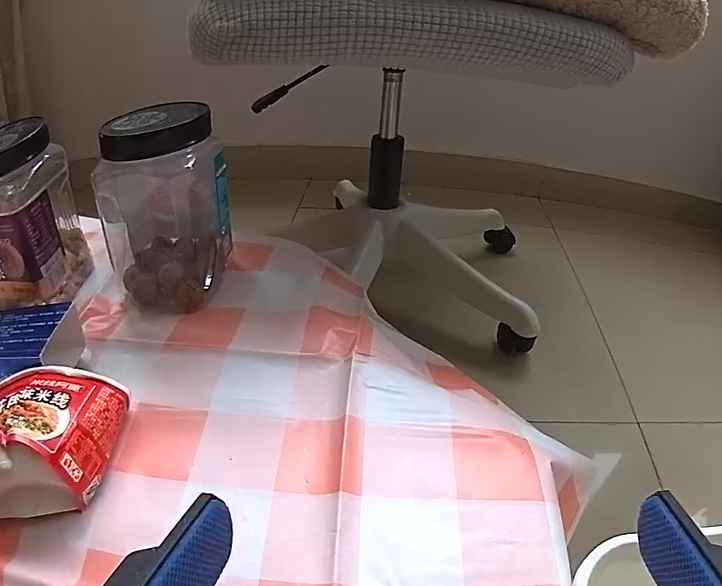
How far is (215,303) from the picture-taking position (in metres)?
0.423

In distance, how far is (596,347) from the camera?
0.784 metres

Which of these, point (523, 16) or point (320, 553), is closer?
point (320, 553)

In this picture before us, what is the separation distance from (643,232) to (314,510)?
1195 mm

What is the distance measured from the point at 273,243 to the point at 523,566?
0.389 m

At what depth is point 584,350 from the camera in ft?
2.543

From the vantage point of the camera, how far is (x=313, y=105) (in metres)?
1.189

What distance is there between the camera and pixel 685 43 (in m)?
0.441

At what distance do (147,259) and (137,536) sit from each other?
225 millimetres

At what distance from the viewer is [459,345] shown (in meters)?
0.779

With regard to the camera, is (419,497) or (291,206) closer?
(419,497)

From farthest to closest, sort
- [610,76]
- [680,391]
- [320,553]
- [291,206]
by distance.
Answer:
[291,206] > [680,391] > [610,76] > [320,553]

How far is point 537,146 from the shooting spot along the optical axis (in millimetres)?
1202

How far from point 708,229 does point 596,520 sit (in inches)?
44.29

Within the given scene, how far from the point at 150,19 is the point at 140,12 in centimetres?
3.8

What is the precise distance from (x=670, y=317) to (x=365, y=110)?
848mm

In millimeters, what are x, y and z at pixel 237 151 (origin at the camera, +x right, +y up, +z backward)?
(-331, 374, -1259)

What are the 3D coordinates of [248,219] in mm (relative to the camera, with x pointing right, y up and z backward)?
(-258, 171, -1120)

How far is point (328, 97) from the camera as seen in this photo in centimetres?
117.7

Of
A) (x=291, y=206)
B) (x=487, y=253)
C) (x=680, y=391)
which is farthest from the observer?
(x=291, y=206)

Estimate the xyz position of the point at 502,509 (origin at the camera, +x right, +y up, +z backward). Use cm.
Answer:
(8.2, -12.7, -26.8)

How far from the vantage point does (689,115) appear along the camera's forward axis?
1070 mm

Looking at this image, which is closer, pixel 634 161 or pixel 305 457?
pixel 305 457
